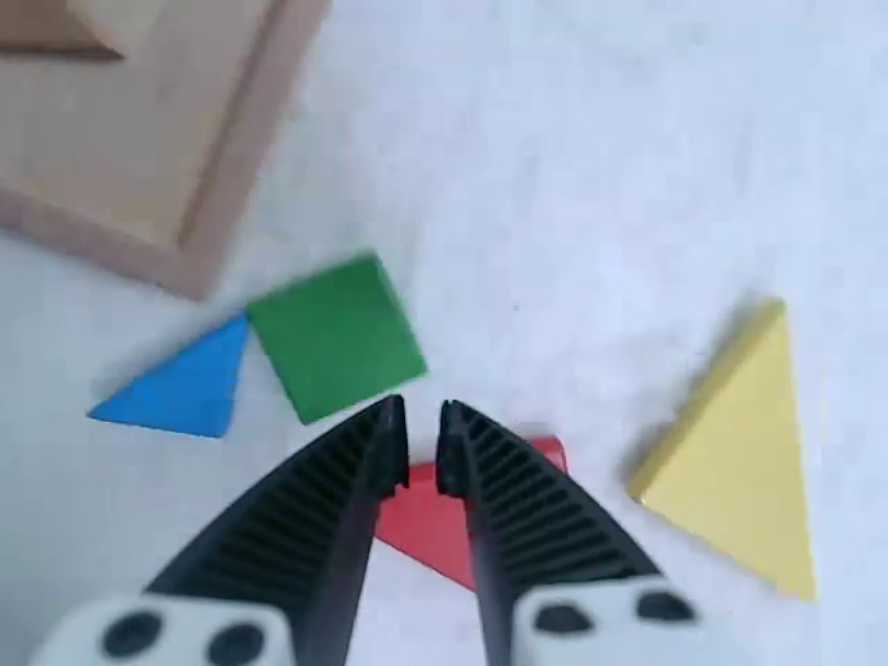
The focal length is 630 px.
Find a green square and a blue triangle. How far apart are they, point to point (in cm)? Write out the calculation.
Green square: pixel (336, 335), depth ≈ 16.5 cm
Blue triangle: pixel (174, 390), depth ≈ 16.4 cm
Gap across the image ≈ 4.4 cm
Depth gap = 16.5 − 16.4 = 0.1 cm
Straight-line distance = √(gap across the image² + depth gap²) = √(4.4² + 0.1²) = 4.4 cm
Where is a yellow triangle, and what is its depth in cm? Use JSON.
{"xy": [736, 450], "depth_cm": 17.2}
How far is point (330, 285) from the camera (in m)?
0.163
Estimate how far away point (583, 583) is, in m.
0.081
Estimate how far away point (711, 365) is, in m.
0.176
